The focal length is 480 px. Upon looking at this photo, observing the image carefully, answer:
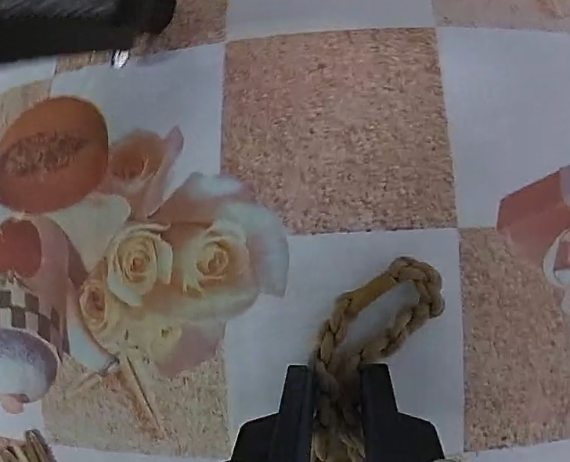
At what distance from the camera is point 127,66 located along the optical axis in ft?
0.49

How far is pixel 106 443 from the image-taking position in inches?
5.23

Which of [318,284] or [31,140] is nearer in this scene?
[318,284]

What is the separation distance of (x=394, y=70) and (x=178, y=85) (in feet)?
0.22

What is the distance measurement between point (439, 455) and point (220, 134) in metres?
0.10

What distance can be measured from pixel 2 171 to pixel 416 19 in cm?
15.1

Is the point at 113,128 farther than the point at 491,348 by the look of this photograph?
Yes

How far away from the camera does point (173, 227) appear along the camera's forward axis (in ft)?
0.46

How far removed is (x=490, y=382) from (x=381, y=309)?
0.04 metres

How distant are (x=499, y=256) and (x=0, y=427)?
17.5 cm

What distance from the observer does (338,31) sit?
14.0 cm

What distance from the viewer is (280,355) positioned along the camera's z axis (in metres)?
0.13

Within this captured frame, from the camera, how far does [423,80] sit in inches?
5.28

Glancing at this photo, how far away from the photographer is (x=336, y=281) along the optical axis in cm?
12.9

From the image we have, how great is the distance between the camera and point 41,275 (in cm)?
14.4

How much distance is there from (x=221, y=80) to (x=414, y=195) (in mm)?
68

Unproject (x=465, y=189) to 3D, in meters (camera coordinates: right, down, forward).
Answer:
(0.050, -0.012, 0.128)

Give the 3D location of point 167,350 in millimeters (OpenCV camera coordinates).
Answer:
(-35, 34, 134)

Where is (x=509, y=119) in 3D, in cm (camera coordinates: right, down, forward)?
(6.5, -3.4, 12.8)

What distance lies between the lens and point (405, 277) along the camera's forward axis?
0.13 metres
